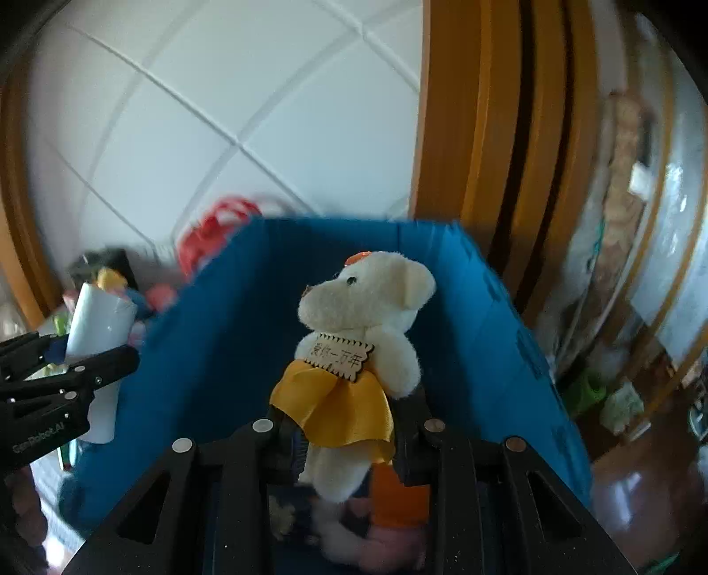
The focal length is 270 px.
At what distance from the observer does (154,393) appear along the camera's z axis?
204mm

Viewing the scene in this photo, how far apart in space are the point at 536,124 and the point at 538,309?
1.878 ft

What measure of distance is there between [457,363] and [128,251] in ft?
3.241

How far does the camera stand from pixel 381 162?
2.018 feet

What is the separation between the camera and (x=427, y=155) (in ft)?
1.672

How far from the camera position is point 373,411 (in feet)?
0.288

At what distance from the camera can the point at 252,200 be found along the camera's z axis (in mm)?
653

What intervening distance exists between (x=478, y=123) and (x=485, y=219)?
0.226m

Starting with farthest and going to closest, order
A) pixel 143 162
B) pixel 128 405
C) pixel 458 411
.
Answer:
1. pixel 143 162
2. pixel 458 411
3. pixel 128 405

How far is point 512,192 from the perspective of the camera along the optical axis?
542mm

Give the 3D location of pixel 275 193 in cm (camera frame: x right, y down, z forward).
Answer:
(-19.3, -27.8, 64.8)

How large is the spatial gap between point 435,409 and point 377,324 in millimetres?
402

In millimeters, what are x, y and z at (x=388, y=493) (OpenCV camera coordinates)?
(48, 239, 276)

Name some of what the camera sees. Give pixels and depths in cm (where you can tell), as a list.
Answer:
- white teddy bear (363, 336): 11.0 cm
- pink toy (390, 544)

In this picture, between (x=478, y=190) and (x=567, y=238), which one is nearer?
(x=478, y=190)

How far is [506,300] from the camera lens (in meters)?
0.289

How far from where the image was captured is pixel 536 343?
234 millimetres

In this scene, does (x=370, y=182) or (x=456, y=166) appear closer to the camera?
(x=456, y=166)
